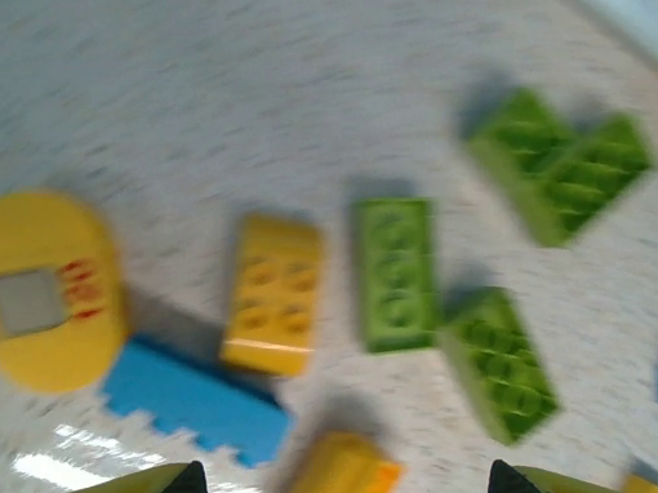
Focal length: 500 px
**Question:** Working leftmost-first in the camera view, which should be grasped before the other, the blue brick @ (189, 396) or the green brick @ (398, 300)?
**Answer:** The blue brick

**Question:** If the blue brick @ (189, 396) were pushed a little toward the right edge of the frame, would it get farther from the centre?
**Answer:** No

